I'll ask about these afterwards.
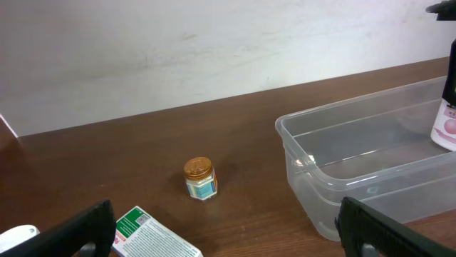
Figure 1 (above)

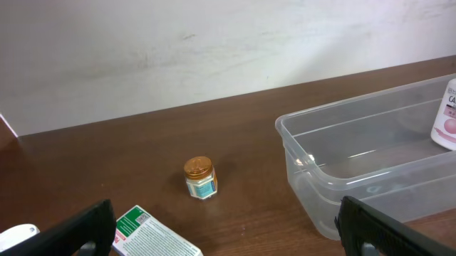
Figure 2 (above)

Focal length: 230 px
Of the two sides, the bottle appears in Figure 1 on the right.
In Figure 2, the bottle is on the right.
